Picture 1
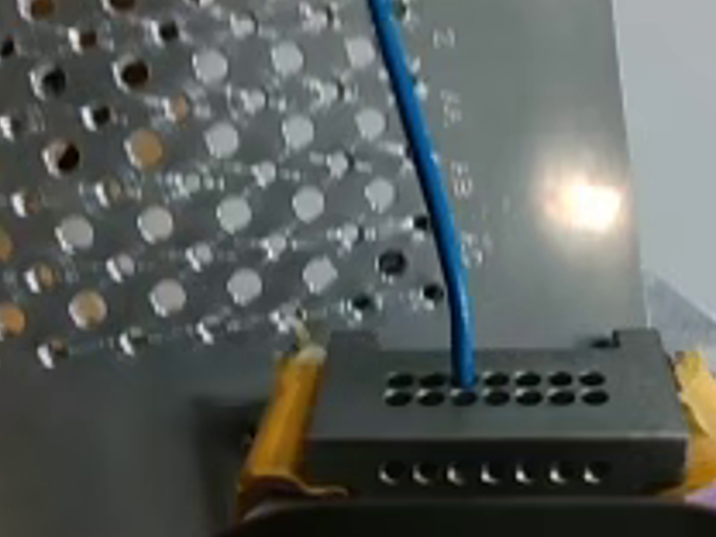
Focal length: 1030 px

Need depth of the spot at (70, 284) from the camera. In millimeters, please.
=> 280 millimeters.
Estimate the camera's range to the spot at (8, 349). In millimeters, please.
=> 280 millimeters.
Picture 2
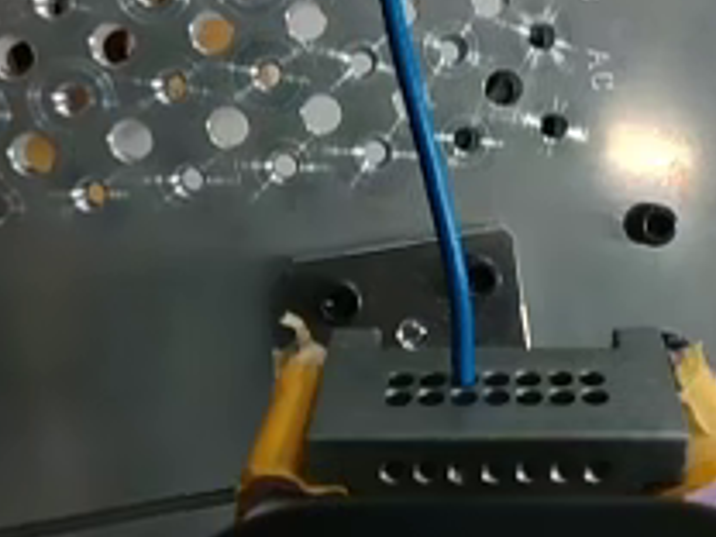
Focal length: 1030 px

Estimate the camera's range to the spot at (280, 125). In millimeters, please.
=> 225 millimeters.
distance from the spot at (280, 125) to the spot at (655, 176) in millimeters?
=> 84 millimeters.
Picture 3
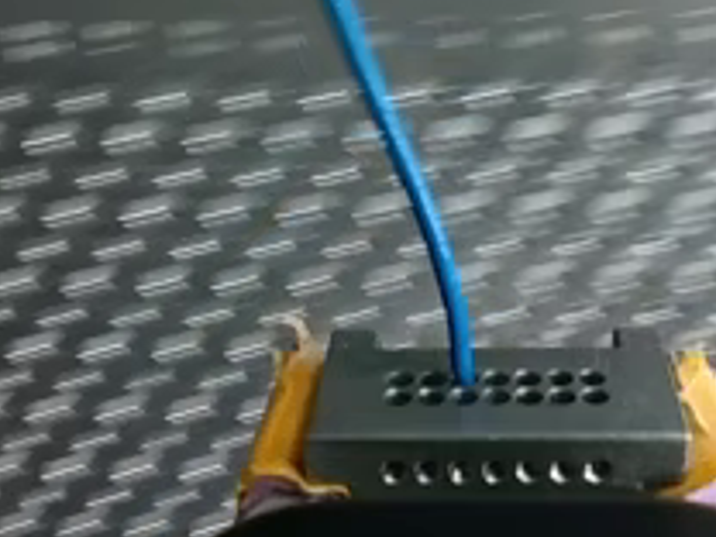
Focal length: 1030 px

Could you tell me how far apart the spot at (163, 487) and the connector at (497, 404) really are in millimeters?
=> 215 millimeters.
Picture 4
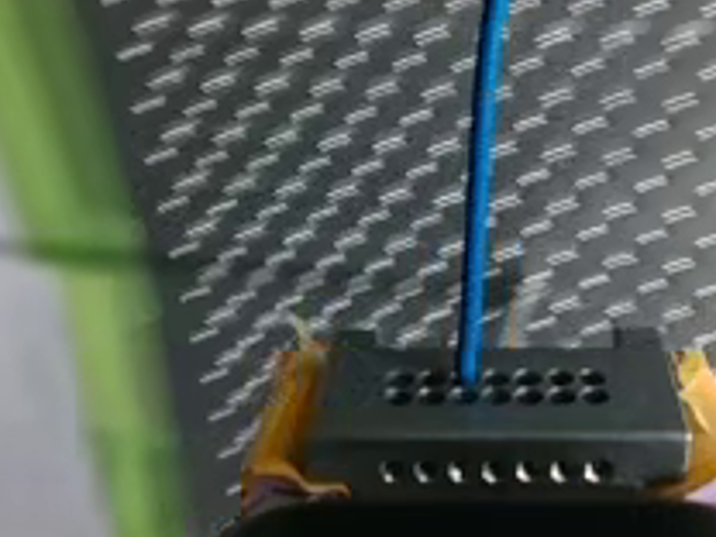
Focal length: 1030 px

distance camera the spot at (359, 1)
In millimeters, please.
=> 337 millimeters.
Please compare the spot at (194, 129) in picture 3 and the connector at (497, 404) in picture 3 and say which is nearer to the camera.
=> The connector at (497, 404) in picture 3.
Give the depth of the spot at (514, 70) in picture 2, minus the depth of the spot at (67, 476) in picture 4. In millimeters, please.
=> -284 millimeters.
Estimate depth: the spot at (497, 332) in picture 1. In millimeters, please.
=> 291 millimeters.
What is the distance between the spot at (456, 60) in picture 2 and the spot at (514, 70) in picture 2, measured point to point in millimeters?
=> 13 millimeters.
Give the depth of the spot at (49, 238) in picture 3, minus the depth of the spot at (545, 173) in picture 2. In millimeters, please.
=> 54 millimeters.
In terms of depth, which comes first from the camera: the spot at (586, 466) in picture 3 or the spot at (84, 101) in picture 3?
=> The spot at (586, 466) in picture 3.
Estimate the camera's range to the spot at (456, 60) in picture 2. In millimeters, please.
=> 224 millimeters.
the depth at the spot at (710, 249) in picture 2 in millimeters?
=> 230 millimeters.
